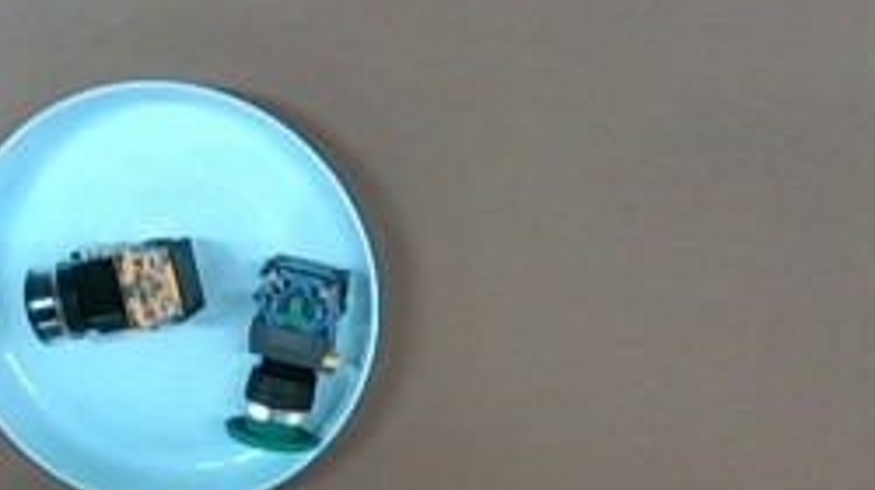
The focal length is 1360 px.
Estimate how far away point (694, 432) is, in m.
0.586
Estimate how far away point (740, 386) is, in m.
0.582
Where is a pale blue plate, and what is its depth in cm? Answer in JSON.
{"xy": [127, 162], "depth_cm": 58.2}
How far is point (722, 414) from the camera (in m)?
0.584
